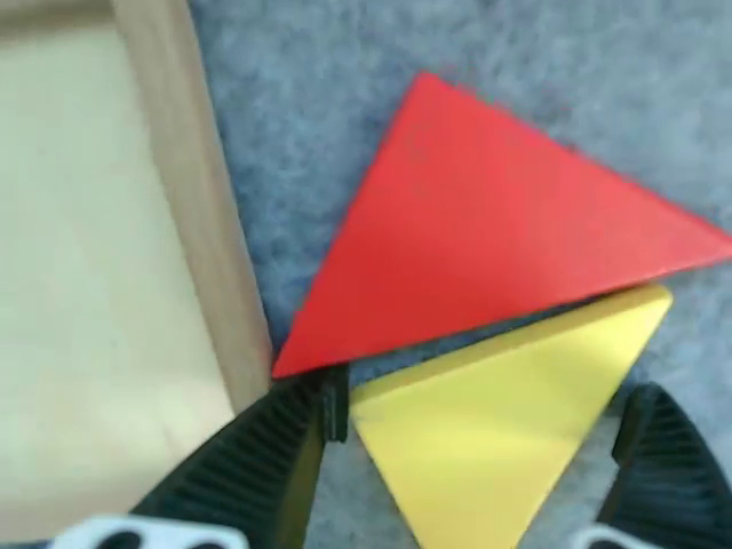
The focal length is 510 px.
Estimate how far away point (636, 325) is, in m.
0.101
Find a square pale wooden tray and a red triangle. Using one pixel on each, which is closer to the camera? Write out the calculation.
Square pale wooden tray: at (135, 342), depth ≈ 11.7 cm
Red triangle: at (478, 223), depth ≈ 9.6 cm
Compare the depths: 9.6 < 11.7
Closer to the camera: red triangle
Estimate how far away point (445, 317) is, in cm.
10.3
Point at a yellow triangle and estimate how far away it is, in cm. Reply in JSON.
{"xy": [471, 434], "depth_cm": 11.3}
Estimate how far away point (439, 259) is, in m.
0.099
